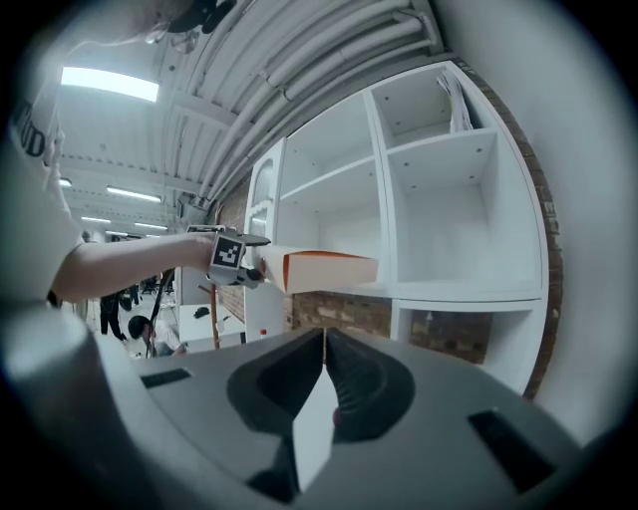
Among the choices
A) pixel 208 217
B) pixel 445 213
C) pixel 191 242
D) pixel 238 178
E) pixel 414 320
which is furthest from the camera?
pixel 208 217

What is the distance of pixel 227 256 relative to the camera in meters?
0.219

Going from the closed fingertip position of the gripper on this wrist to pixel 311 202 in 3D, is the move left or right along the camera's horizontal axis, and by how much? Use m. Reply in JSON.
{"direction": "left", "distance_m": 0.040}

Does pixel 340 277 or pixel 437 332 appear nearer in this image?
pixel 340 277

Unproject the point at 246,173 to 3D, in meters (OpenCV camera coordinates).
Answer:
(-1.039, -1.094, 1.767)

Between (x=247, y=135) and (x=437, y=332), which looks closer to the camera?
(x=437, y=332)

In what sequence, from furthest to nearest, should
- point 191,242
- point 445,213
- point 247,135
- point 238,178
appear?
point 238,178 > point 247,135 > point 445,213 > point 191,242

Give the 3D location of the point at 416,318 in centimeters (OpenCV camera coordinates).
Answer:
(34.9, 24.1, 48.8)

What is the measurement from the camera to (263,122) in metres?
0.976

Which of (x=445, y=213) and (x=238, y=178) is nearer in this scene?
(x=445, y=213)

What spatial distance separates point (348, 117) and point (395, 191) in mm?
417

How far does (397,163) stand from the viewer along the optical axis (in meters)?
0.322

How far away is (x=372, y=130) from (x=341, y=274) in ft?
1.256

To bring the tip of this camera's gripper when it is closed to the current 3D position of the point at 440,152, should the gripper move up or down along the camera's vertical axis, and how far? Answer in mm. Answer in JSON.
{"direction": "up", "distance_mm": 286}

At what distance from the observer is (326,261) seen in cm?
24.6

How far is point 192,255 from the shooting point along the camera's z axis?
0.655ft

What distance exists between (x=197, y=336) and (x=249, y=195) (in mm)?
1187

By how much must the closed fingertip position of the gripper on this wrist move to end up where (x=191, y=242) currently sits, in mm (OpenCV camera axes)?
(-208, -72, 93)

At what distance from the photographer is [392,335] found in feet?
0.869

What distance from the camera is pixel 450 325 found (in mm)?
409

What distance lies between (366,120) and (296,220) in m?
0.501

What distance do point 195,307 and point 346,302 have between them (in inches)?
81.74

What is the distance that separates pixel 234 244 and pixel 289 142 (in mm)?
625

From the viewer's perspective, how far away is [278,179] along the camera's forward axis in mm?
558

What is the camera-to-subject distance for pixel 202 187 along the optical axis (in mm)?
1901

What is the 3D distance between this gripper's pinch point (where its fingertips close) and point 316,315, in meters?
0.747

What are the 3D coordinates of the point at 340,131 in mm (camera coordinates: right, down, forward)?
(73, -520, 533)
